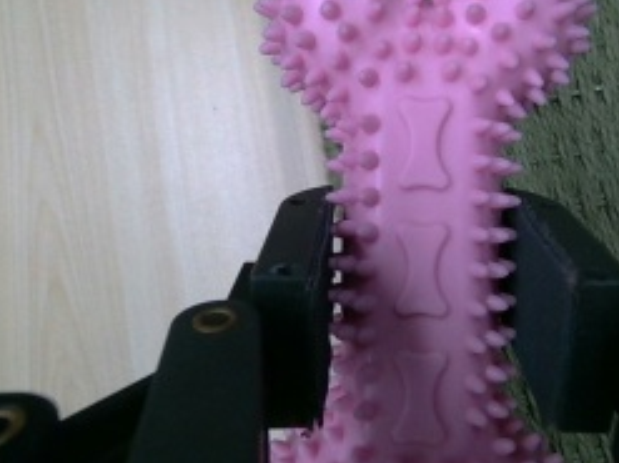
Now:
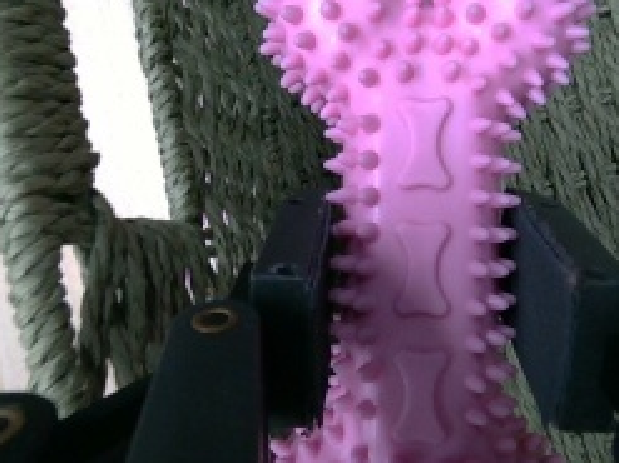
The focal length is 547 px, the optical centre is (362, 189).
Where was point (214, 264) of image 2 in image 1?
hidden
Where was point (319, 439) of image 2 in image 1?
moved
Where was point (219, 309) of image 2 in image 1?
on the gripper
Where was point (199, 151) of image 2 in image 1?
hidden
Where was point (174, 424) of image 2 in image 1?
on the gripper
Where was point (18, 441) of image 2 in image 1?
on the gripper
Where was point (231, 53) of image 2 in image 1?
hidden
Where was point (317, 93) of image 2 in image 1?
on the gripper
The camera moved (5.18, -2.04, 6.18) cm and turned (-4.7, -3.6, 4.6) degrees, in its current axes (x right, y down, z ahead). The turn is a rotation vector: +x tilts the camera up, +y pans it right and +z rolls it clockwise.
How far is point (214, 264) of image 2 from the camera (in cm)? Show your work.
Same point in image 1: hidden, so can't triangulate
Estimated depth ≈ 10.3 cm
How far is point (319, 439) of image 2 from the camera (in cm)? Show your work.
Same point in image 1: it moved, so can't triangulate
Estimated depth ≈ 7.6 cm
